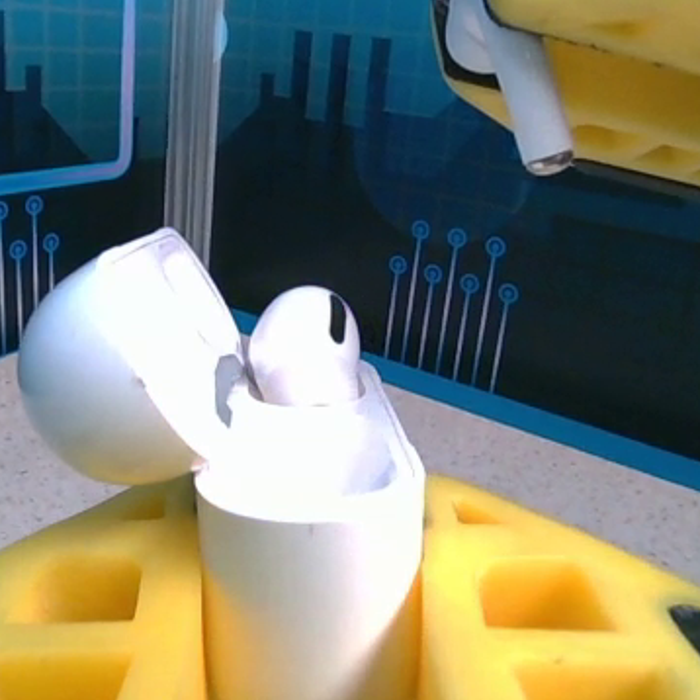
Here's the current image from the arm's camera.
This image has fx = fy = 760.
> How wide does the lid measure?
2.4 centimeters
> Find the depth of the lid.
6.9 centimeters
